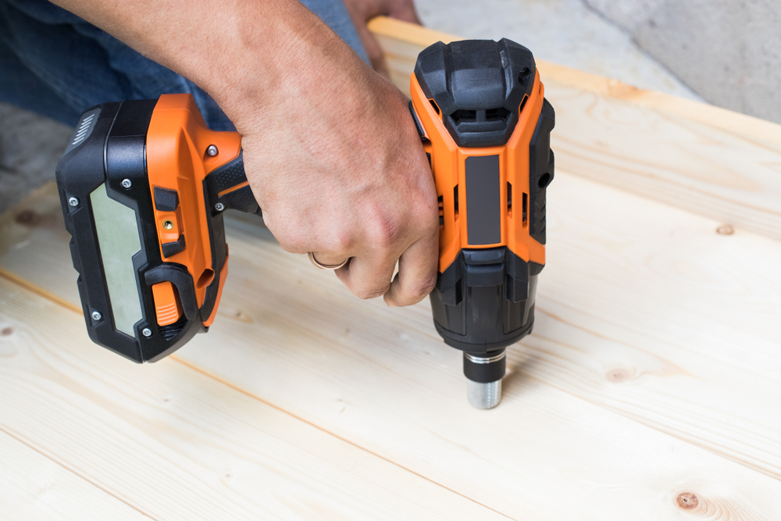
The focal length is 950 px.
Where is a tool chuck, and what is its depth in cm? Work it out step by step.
Pixel: (484, 378)
Endpoints: (482, 408), (488, 353)
Size in pixels = √((488 - 482)² + (408 - 353)²) = 55 px
Actual size ≈ 2.7 cm
Depth = focal length · actual size / size in pixels = 950 · 2.7 / 55 = 46.6 cm
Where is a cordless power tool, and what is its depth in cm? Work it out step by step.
Pixel: (201, 176)
Endpoints: (68, 230), (548, 183)
Size in pixels = √((548 - 68)² + (230 - 183)²) = 482 px
Actual size ≈ 21.6 cm
Depth = focal length · actual size / size in pixels = 950 · 21.6 / 482 = 42.6 cm
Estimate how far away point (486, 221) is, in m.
0.408
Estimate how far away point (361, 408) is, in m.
0.486
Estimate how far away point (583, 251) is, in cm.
56.8
